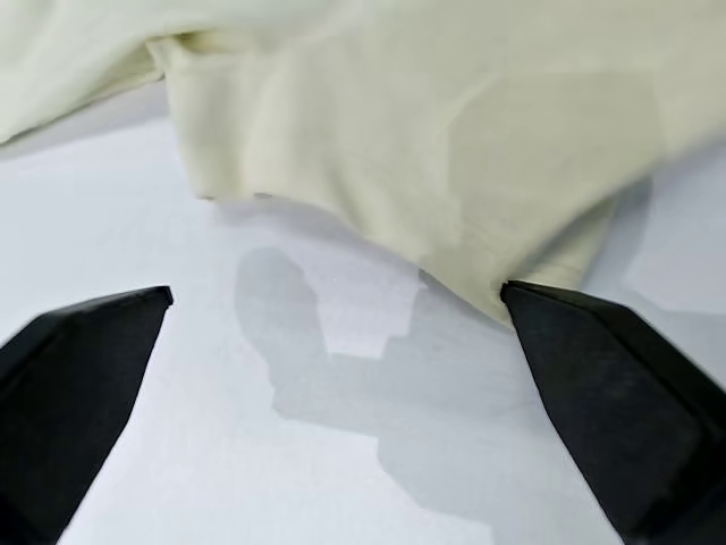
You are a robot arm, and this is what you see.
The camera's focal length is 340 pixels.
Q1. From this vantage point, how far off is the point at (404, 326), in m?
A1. 0.124 meters

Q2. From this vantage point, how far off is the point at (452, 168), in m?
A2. 0.113 meters

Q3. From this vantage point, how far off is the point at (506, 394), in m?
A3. 0.111 meters

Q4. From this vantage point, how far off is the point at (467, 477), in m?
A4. 0.108 meters

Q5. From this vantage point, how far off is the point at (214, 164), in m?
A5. 0.130 meters

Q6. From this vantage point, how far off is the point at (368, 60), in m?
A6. 0.124 meters

